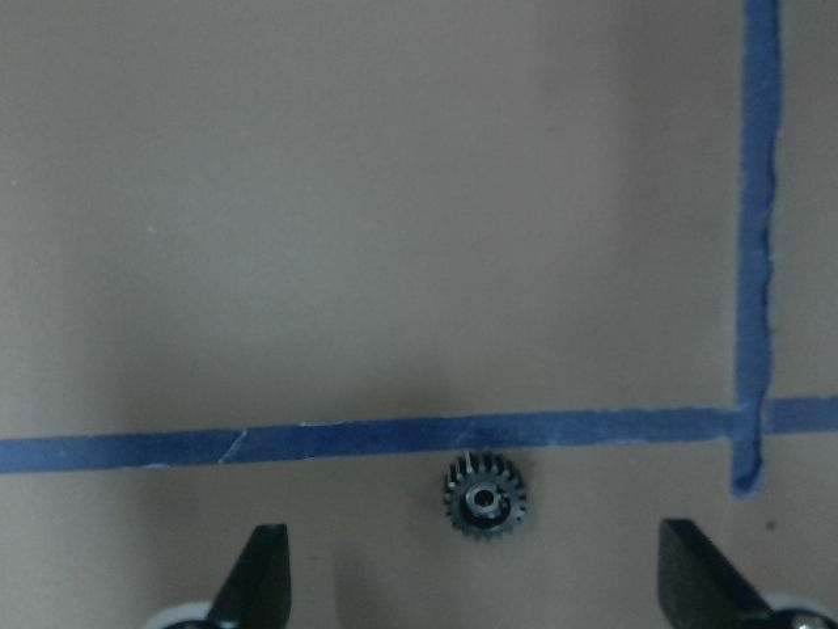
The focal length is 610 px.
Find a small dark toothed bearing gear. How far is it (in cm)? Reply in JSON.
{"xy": [485, 485], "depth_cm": 16.2}
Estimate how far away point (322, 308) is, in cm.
15.9
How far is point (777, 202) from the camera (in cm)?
15.3
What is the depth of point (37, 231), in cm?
15.6
